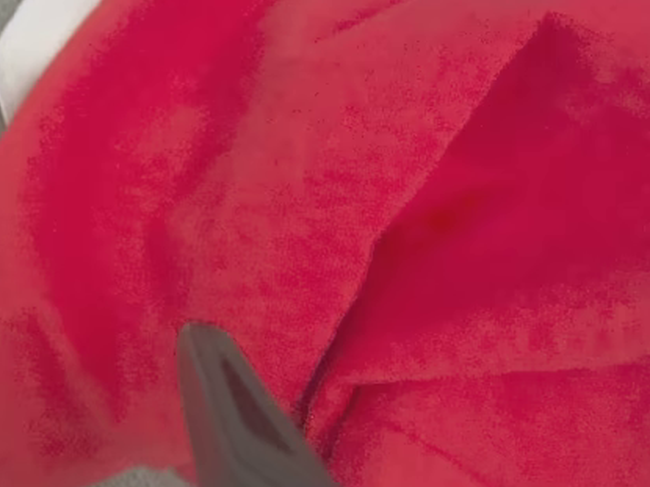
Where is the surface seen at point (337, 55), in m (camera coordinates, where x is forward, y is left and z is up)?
(0.135, -0.001, 0.031)

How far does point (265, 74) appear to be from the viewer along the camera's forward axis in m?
0.154

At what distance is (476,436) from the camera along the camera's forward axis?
14.5cm

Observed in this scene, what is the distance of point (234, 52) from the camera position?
16.7cm

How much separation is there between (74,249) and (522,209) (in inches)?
3.06

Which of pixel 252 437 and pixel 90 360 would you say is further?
pixel 90 360

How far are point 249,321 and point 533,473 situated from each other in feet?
0.179

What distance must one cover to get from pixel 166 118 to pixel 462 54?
0.197 ft

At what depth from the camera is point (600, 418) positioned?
0.492ft

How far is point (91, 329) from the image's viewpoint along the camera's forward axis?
0.463 ft

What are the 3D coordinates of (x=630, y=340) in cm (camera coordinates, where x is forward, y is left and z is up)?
(13.8, -4.5, -1.5)

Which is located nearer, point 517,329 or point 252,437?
point 252,437

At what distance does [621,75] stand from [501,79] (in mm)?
16

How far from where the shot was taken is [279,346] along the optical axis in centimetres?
13.7

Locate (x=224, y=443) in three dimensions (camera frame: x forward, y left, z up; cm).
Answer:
(8.4, 1.0, -2.2)

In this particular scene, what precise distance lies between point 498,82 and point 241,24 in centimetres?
6.0

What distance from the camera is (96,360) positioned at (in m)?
0.140

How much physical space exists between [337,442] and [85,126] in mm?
77

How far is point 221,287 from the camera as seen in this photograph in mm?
139

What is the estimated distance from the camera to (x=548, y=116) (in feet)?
0.453
